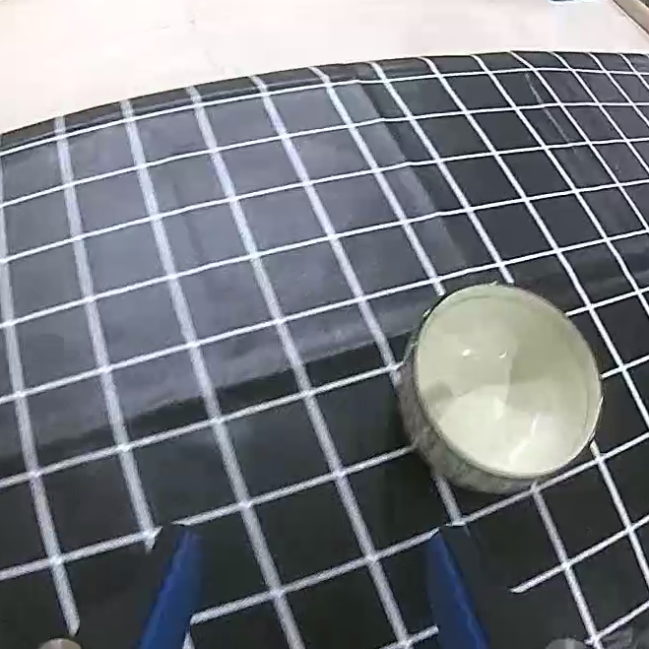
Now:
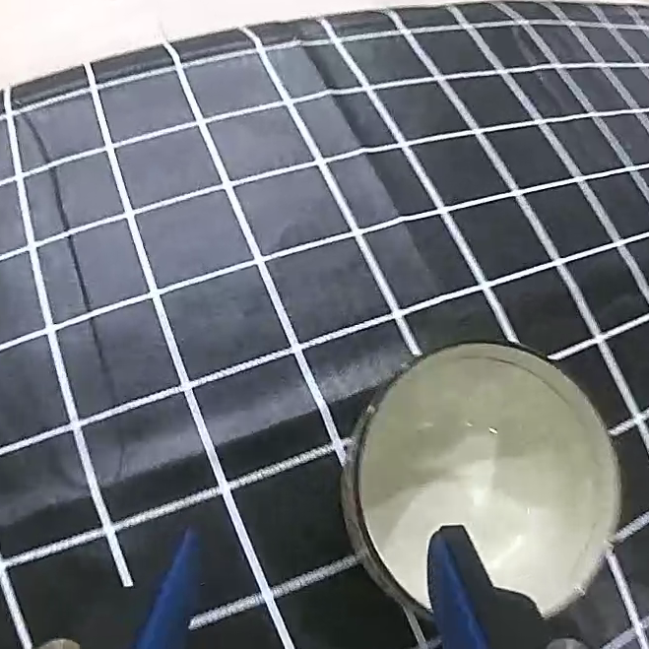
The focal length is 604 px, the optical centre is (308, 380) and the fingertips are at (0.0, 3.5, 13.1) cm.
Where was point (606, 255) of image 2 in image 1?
[596, 247]
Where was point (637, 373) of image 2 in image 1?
[624, 333]
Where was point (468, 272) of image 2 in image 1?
[487, 254]
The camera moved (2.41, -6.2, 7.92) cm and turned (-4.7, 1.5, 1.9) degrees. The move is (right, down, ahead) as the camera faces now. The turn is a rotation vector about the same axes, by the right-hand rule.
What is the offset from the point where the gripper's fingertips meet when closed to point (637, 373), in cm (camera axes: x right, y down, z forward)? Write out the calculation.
In image 1: (624, 333)
Lens distortion: noticeable, but triangulation still works here
Without the rotation = (624, 333) rotated by (4.7, -1.5, -1.9) degrees = (605, 273)
Parallax in y = 273 - 373 = -100 px
Pixels from centre = 273 - 380 = -107 px
Depth = (focal length * move down - pixels from centre * move ahead) / parallax = (604 * (-6.2) - (-107) * 7.92) / (-100) = (-3744.8 - (-847.44)) / (-100) = -2897.36 / (-100) = 29.0 cm
Right of the camera ≈ 17.7 cm
Down from the camera ≈ -0.4 cm
From the fingertips = (right, down, depth) - fingertips = (17.7, -0.4, 29.0) - (0.0, 3.5, 13.1) = (17.7, -3.9, 15.9) cm
Would the fingertips close on that exact spot? no
